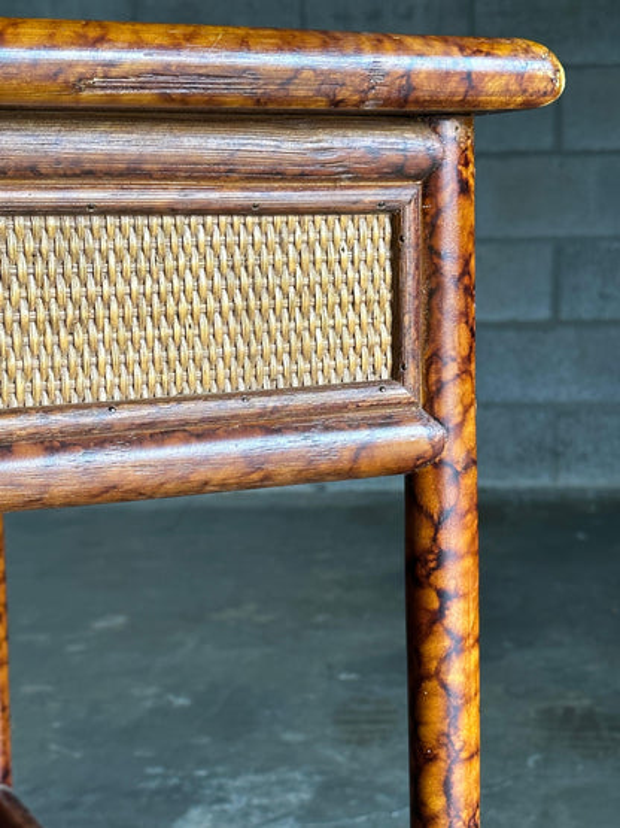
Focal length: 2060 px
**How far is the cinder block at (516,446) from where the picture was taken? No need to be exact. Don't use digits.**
four hundred ninety-seven centimetres

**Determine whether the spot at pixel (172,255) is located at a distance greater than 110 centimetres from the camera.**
yes

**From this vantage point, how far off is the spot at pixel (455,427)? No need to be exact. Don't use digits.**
two hundred thirty-seven centimetres

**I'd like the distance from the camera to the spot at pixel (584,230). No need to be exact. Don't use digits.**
four hundred ninety-four centimetres

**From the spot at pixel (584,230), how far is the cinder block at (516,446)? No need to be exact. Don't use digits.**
fifty-five centimetres

